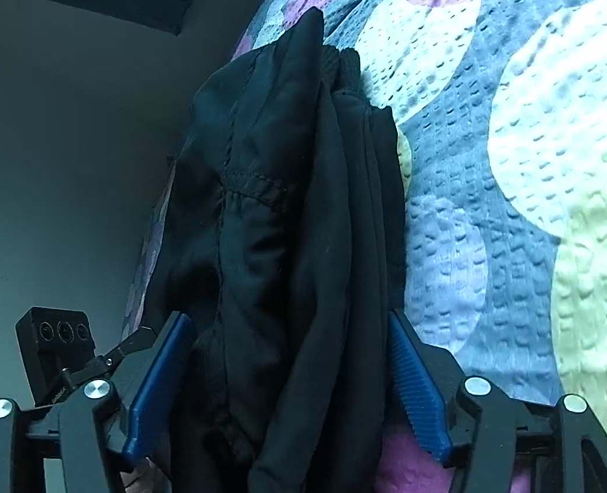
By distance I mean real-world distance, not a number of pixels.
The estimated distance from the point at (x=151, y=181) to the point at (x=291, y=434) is 1.297 meters.
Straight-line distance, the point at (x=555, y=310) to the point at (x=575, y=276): 0.011 meters.
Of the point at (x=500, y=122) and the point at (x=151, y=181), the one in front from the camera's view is the point at (x=500, y=122).
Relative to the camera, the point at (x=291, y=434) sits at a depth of 0.095 meters.
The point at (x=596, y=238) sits 0.072 meters from the camera.
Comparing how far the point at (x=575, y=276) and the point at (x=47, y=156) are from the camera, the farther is the point at (x=47, y=156).
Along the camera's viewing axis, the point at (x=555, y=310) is 0.079 meters out.
